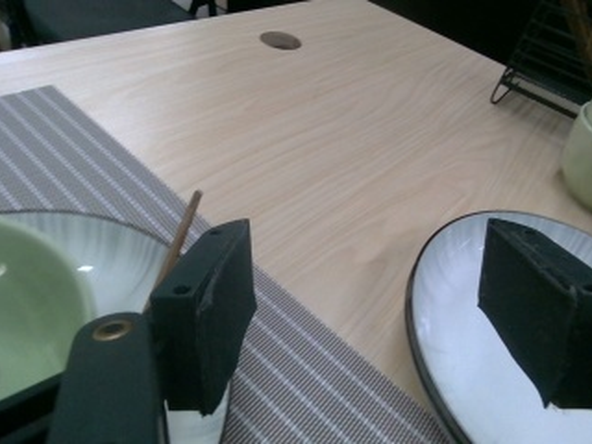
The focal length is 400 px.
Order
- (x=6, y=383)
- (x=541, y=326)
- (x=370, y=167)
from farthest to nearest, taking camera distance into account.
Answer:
(x=370, y=167)
(x=6, y=383)
(x=541, y=326)

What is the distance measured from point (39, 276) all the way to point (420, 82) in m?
0.428

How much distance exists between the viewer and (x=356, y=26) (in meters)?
0.545

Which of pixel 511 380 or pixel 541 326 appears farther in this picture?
pixel 511 380

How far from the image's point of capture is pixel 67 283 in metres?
0.143

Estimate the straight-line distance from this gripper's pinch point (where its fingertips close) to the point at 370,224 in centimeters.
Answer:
17.3

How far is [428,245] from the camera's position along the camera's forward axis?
0.216 meters

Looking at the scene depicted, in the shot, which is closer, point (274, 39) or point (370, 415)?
point (370, 415)

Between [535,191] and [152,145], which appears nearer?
[152,145]

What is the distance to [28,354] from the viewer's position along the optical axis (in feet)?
0.562

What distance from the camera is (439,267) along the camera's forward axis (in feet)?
0.742

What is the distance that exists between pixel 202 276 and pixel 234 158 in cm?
24.5

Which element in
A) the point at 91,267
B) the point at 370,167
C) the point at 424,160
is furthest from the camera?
the point at 424,160

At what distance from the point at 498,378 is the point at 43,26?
104.5 centimetres

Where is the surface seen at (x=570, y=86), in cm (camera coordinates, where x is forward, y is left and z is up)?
(45.8, -33.5, 16.6)

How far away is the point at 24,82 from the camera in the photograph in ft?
1.111

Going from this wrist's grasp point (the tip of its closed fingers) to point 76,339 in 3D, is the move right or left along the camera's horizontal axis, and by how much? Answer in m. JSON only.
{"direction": "left", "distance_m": 0.054}

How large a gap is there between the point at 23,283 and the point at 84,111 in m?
0.204

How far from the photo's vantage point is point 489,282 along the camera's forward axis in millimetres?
93

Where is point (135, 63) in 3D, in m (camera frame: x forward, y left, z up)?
(0.384, 0.148, 0.148)

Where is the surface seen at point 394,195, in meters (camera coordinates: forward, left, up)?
(0.307, -0.078, 0.021)

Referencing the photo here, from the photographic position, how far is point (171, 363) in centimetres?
7.0

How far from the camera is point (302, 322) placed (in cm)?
21.9

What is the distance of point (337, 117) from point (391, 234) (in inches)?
5.78

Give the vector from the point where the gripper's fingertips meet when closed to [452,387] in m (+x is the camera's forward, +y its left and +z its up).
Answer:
(0.074, -0.055, -0.073)

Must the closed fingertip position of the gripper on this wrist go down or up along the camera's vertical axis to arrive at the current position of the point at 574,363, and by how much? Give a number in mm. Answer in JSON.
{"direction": "down", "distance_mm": 19}

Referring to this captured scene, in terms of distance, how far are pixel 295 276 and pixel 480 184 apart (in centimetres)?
19.7
